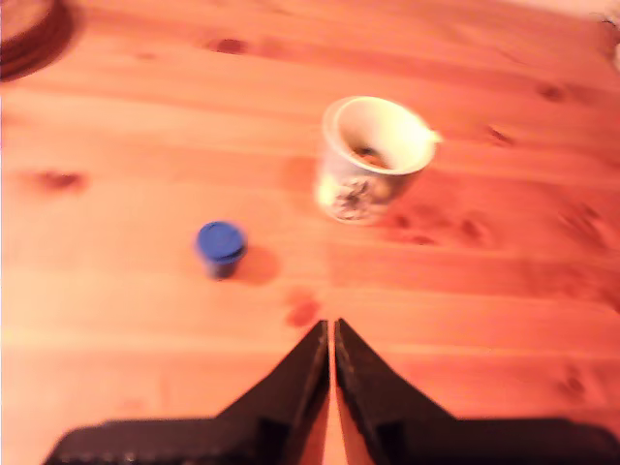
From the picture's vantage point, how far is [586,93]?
23.11 inches

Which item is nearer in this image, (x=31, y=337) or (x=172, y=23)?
(x=31, y=337)

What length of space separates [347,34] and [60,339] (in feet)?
1.522

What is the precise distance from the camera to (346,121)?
0.367m

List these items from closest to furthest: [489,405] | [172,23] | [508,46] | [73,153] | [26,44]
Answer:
[489,405] < [73,153] < [26,44] < [172,23] < [508,46]

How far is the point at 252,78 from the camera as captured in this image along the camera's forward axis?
471mm

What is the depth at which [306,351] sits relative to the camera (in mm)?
105

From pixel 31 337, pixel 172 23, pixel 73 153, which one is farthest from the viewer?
pixel 172 23

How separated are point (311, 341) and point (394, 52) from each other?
520mm

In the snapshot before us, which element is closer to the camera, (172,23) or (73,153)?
(73,153)

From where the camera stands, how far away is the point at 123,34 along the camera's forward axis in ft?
1.534

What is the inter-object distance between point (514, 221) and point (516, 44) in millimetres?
331

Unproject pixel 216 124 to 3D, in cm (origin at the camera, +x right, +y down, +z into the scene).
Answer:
(-9.4, -10.8, 42.5)

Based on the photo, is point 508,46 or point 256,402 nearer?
point 256,402

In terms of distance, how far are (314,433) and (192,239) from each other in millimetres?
282

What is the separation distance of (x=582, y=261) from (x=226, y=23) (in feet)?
1.514

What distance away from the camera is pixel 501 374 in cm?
34.2

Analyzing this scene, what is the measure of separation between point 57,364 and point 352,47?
1.498ft

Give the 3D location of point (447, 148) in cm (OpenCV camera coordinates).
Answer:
(14.5, -9.4, 47.3)

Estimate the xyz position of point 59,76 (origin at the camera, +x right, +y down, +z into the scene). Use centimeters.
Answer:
(-24.1, -15.3, 41.8)

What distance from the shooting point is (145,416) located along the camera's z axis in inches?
10.93

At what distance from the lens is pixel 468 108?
519mm

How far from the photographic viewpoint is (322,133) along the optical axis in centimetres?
44.7
